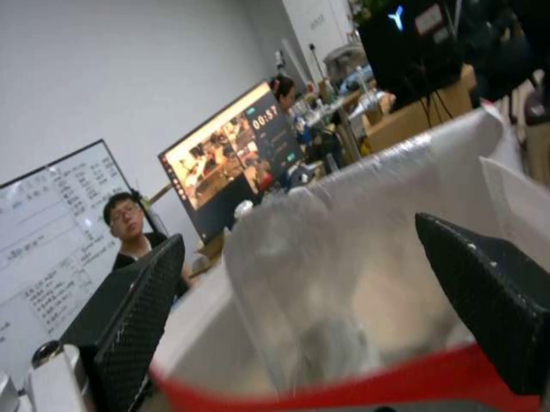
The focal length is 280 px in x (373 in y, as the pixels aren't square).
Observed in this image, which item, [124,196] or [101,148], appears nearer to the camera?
[124,196]

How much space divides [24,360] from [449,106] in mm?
2607

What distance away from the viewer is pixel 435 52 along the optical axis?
1.208 m

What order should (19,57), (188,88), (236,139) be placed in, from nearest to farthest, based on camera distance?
(236,139)
(19,57)
(188,88)

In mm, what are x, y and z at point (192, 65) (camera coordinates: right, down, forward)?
(-1096, -1444, 3683)

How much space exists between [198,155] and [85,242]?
1.479 metres

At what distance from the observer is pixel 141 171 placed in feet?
9.030

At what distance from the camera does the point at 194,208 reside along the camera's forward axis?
4.063ft

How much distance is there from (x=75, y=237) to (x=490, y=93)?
2.961 metres

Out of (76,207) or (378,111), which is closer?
(378,111)

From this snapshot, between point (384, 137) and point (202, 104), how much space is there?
2.841 metres

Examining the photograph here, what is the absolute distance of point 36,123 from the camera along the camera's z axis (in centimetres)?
212.6

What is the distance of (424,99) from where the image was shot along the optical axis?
4.269 ft

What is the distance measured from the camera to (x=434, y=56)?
3.985 ft

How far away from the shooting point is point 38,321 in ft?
5.878

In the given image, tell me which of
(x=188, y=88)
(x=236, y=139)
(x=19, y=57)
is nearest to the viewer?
(x=236, y=139)

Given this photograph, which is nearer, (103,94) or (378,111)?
(378,111)

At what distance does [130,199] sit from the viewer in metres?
1.636

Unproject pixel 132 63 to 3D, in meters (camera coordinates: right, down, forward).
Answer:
(-1.522, -1.182, 2.954)

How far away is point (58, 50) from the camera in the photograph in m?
2.374

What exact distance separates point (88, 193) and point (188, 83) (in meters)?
1.758

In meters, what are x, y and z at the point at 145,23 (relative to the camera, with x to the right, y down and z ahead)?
(-1.509, -1.633, 3.210)

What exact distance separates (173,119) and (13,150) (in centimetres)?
152.3
